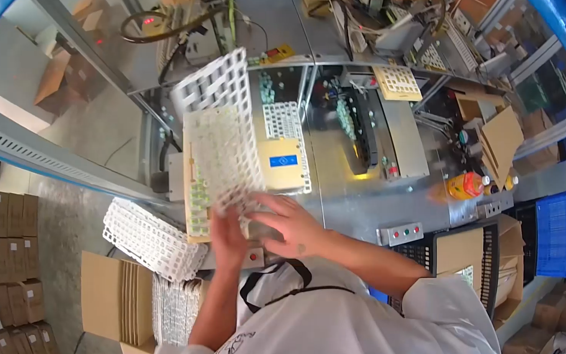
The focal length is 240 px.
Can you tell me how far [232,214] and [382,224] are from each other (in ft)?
1.911

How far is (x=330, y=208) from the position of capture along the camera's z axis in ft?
2.512

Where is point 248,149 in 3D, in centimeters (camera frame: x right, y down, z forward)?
(-5.9, -4.9, 40.4)

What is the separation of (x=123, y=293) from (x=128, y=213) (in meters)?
0.426

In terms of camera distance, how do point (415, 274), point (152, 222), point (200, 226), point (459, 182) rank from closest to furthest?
point (415, 274), point (200, 226), point (152, 222), point (459, 182)

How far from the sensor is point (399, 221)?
76.9 cm

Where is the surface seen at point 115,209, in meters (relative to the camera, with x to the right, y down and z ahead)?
(-0.549, 0.101, 0.631)

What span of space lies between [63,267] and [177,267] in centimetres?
159.3

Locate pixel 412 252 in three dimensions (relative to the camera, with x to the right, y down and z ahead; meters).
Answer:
(0.555, 0.304, 0.852)

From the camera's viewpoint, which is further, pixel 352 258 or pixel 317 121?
pixel 317 121

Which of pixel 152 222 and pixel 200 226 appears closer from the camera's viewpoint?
pixel 200 226

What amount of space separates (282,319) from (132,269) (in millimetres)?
792

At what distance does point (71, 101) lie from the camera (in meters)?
1.423

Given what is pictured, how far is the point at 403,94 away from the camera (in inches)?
24.96

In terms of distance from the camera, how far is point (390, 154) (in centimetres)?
76.7

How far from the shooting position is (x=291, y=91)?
2.807ft

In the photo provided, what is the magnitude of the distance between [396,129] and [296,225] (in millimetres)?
564

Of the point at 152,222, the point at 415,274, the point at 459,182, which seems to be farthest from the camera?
the point at 459,182

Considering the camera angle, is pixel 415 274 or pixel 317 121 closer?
pixel 415 274

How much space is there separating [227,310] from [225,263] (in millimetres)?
96

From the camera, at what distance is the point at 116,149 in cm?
132.0

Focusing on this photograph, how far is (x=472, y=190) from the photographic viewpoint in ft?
2.171

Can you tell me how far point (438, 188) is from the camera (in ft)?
2.685
